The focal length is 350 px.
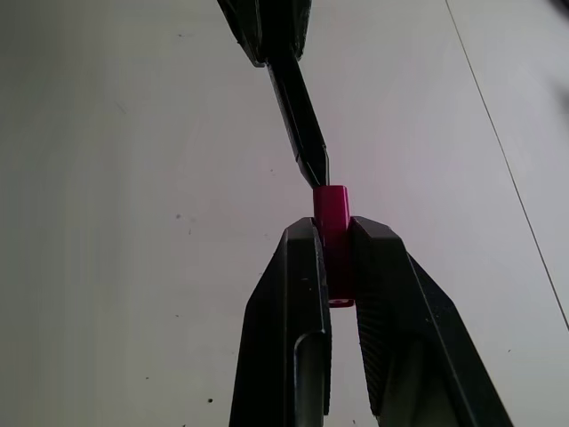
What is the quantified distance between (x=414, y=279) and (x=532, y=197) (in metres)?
0.263

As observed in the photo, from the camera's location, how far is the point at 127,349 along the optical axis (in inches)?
5.69

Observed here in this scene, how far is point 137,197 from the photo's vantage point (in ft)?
0.570

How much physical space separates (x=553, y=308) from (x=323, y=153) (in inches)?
8.70

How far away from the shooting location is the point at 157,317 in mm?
153

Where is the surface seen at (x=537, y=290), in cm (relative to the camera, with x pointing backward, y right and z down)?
(-23.0, 17.1, 5.1)

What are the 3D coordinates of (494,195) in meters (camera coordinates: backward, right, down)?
(-0.255, 0.158, -0.013)

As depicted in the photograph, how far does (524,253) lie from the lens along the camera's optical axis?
240 mm

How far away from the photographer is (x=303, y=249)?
0.076 metres

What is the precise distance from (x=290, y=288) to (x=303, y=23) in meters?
0.093

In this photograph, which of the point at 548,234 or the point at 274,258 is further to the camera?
the point at 548,234

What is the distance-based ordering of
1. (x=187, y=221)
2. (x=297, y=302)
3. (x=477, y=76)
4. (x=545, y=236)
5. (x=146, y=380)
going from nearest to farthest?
1. (x=297, y=302)
2. (x=146, y=380)
3. (x=187, y=221)
4. (x=545, y=236)
5. (x=477, y=76)

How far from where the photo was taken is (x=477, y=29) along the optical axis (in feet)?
1.149

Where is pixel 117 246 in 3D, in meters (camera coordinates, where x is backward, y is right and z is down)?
(-0.161, -0.075, 0.016)

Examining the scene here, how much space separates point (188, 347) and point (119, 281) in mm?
42

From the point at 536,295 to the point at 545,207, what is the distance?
3.17 inches

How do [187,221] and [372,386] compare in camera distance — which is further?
[187,221]

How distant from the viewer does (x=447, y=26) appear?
0.336 m

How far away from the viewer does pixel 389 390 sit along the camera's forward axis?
0.216ft

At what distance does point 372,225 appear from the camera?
90mm

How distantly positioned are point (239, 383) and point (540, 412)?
21.8cm

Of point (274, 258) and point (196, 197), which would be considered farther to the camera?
point (196, 197)

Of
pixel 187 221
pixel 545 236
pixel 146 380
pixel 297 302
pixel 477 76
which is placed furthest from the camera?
pixel 477 76
